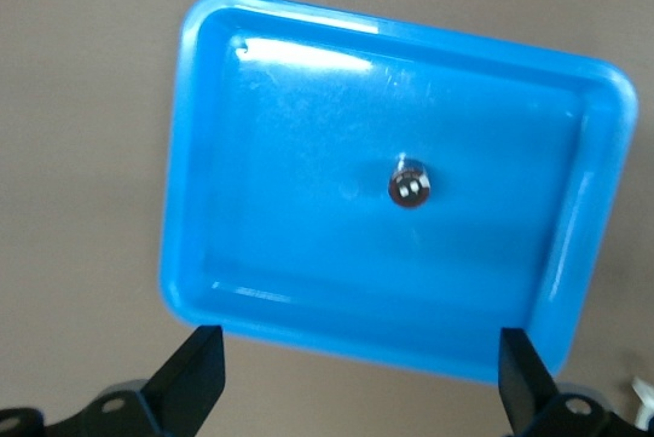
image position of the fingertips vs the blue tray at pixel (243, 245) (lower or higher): lower
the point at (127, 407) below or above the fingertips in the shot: below
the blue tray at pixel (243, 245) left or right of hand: left
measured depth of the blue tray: 398 mm
